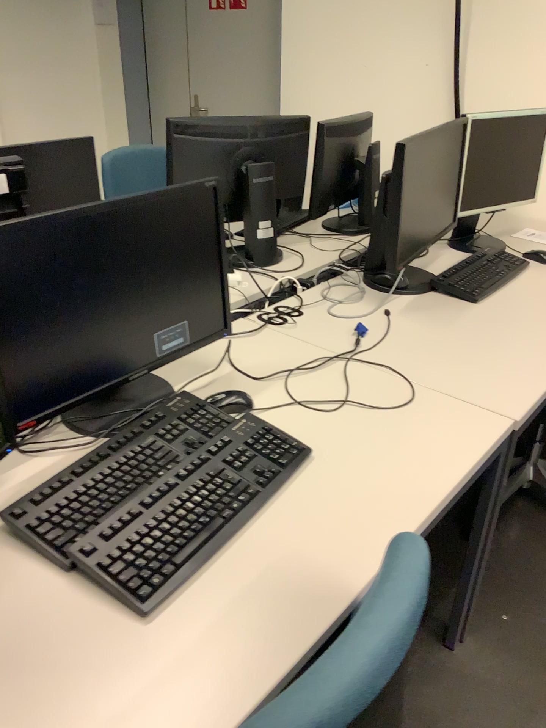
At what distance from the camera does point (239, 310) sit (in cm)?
184

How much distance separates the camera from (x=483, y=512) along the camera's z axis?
1.45 meters

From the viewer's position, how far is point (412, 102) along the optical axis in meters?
2.86

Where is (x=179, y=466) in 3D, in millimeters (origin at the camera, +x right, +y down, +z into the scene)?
(-166, 198, 1092)

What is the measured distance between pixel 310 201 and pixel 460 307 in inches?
31.3

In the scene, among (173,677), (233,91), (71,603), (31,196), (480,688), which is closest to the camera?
(173,677)

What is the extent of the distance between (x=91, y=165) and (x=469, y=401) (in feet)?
3.51

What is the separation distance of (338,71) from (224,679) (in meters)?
2.94

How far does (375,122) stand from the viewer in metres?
2.99

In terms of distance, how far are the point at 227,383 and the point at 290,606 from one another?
631 millimetres

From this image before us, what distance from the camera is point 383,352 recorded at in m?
1.57

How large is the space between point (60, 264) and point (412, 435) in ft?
2.48

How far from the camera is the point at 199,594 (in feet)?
2.91

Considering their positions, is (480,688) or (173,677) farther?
(480,688)

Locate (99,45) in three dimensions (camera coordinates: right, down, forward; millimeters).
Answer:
(-1179, -2124, 4168)

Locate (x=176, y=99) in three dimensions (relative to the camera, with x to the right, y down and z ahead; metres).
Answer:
(-0.64, -1.71, 4.07)

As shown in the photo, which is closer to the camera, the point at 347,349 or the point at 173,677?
the point at 173,677

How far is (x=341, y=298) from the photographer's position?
191 cm

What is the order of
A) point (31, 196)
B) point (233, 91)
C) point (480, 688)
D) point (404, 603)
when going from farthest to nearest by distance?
point (233, 91)
point (480, 688)
point (31, 196)
point (404, 603)

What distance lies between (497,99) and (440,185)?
87cm

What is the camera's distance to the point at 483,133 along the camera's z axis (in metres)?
2.14

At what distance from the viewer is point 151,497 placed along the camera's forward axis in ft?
3.33

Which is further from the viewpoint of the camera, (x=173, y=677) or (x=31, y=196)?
(x=31, y=196)
